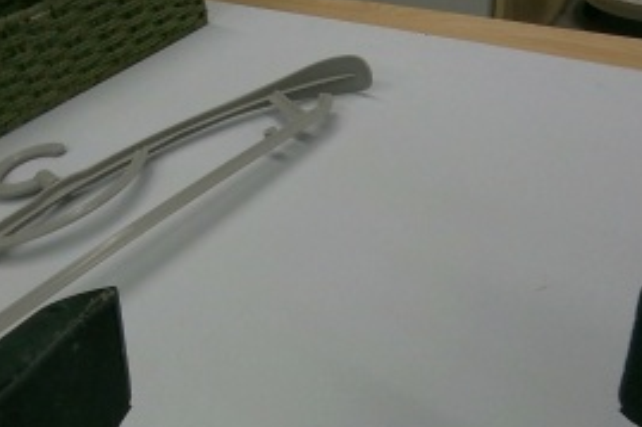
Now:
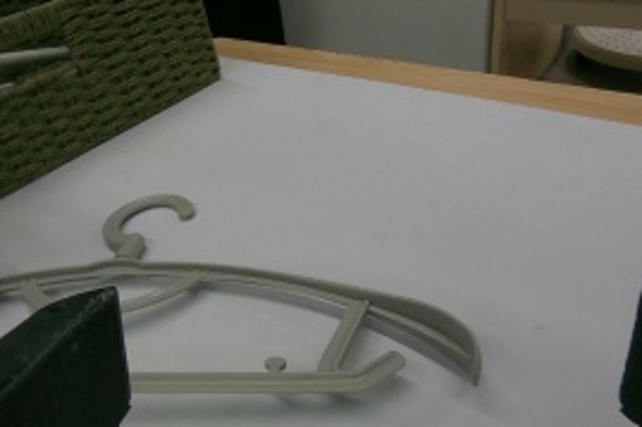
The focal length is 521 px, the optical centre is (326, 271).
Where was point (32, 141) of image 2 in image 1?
[4, 89]
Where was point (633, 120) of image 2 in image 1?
out of view
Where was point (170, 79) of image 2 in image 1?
[153, 23]
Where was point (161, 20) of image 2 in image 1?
out of view
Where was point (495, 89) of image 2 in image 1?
[499, 34]
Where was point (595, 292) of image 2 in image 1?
[601, 251]
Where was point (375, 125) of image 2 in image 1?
[371, 72]
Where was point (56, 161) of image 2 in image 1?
[31, 110]
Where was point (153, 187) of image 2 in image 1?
[135, 138]
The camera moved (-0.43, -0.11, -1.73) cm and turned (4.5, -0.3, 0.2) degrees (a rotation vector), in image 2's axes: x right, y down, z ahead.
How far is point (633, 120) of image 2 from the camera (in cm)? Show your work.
Match in image 1: out of view, so can't triangulate
Depth ≈ 39.2 cm
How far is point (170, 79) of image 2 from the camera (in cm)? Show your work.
Match in image 1: (153, 23)
Lens distortion: small
Corrected for the turn = (153, 23) rotated by (-4.5, 0.3, -0.2) degrees = (161, 72)
Shift in x = 161 - 170 = -9 px, too small to triangulate
Depth ≈ 51.4 cm
